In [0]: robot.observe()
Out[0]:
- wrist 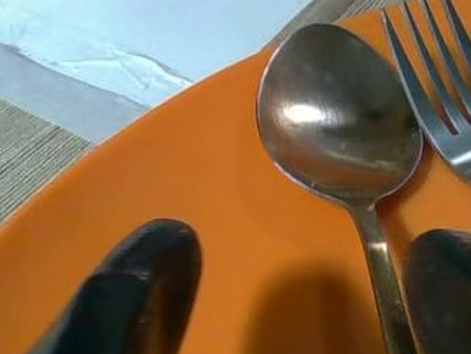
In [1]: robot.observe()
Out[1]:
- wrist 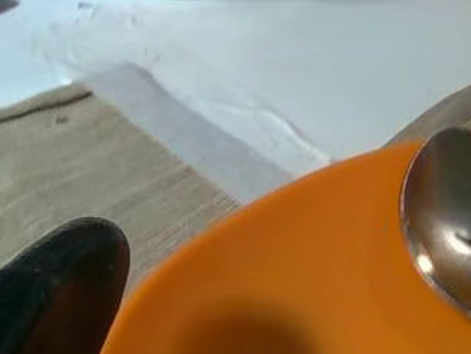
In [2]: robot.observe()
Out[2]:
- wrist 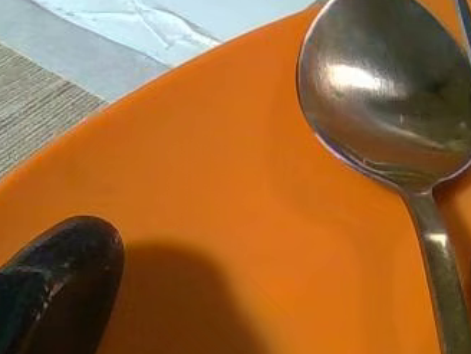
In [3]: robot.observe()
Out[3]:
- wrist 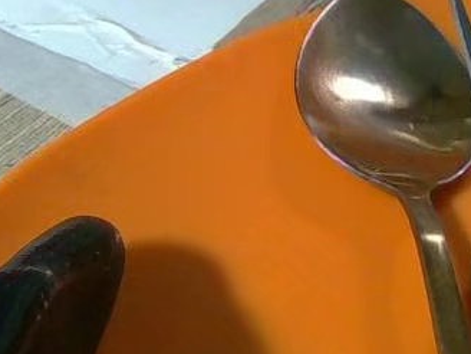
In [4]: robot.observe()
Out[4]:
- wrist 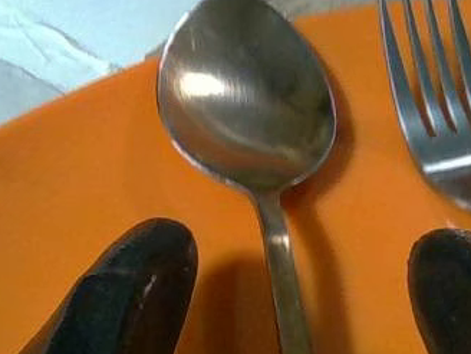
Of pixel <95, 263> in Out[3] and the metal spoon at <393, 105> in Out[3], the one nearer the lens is pixel <95, 263> in Out[3].
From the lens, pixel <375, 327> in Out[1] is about 13 centimetres away.
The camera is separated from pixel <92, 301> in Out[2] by 9 centimetres.
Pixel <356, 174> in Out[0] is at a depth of 13 centimetres.
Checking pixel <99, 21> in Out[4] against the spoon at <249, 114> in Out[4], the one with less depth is the spoon at <249, 114> in Out[4].
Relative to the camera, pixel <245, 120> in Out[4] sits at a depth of 13 centimetres.
